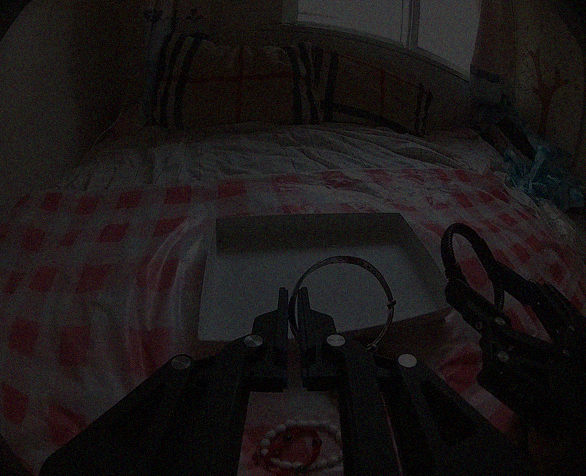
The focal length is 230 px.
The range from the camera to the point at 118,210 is 36.9 centimetres.
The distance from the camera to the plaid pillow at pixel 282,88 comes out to 69.8 centimetres.
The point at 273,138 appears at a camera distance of 68.2 centimetres.
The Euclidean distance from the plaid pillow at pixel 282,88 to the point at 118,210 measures 65.5 centimetres.
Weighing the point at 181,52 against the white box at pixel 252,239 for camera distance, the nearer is the white box at pixel 252,239.
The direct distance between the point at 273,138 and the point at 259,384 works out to 71.4 centimetres.
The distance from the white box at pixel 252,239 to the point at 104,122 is 96.2 centimetres.
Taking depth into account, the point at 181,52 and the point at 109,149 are 42.6 centimetres apart.
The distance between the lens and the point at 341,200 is 44.7 centimetres.
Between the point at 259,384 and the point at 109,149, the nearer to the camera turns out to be the point at 259,384.
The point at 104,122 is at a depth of 66.1 centimetres.
